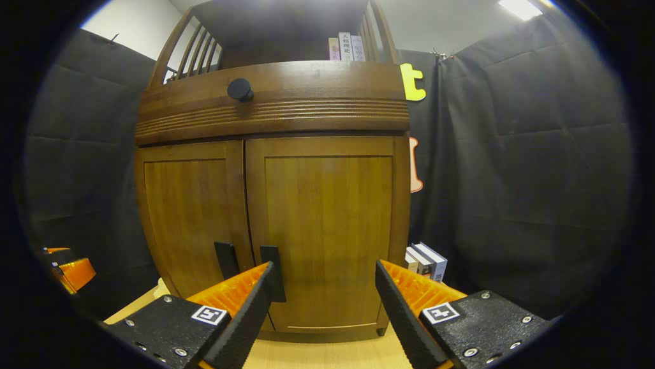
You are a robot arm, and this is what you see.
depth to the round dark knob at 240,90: 10.7 in
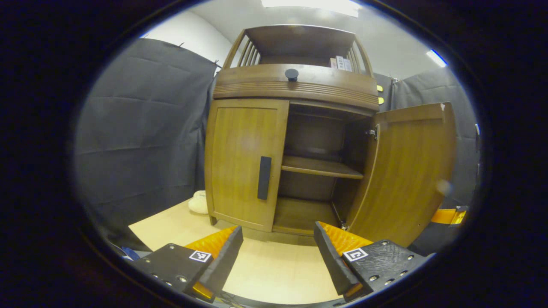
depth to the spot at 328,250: 3.1 in
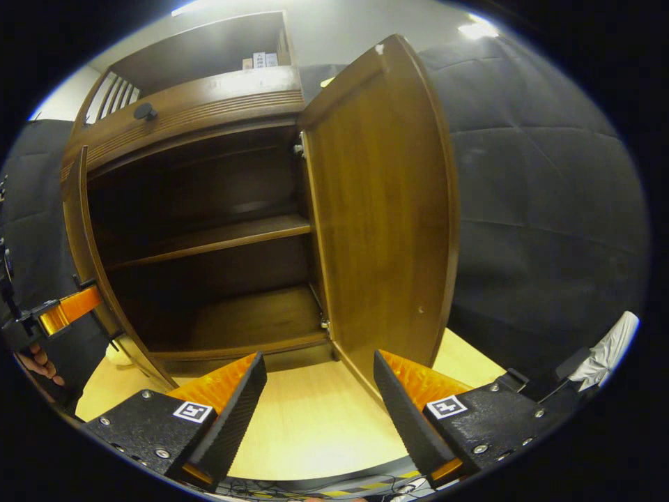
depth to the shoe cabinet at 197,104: 9.9 in
